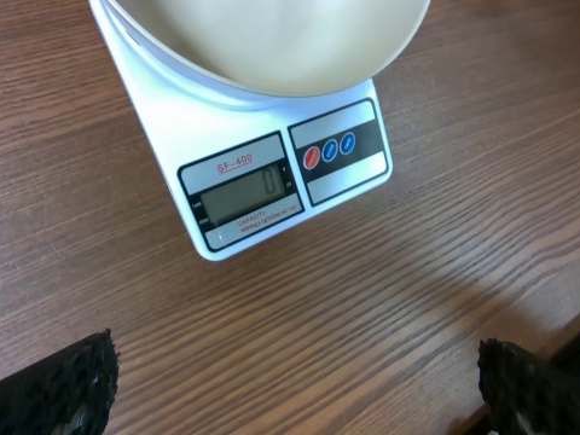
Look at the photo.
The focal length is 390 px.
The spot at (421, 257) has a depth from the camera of 318 mm.
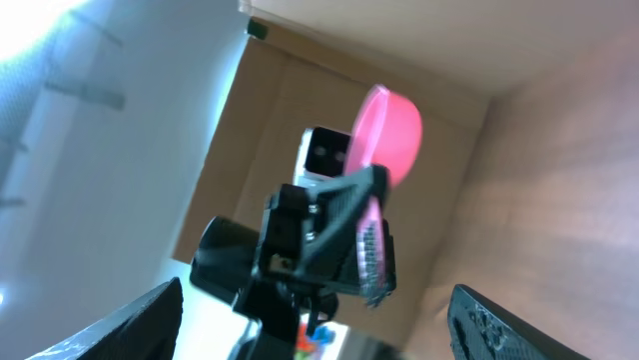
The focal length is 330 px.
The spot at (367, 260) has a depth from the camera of 179 mm.
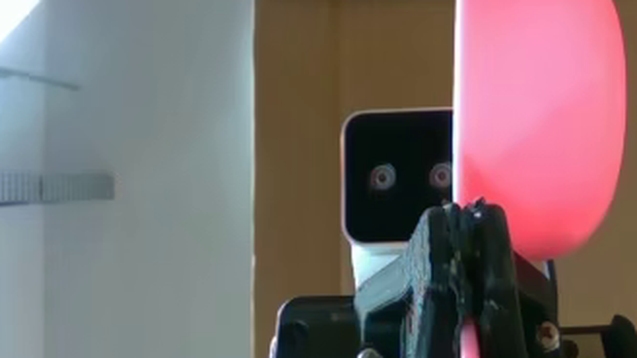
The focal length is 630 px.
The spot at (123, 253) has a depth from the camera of 2314 mm.
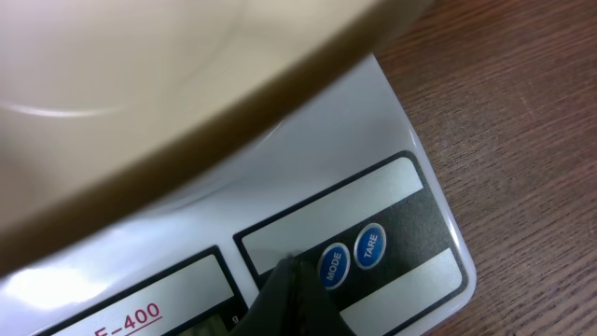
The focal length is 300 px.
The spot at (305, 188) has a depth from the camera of 99 mm.
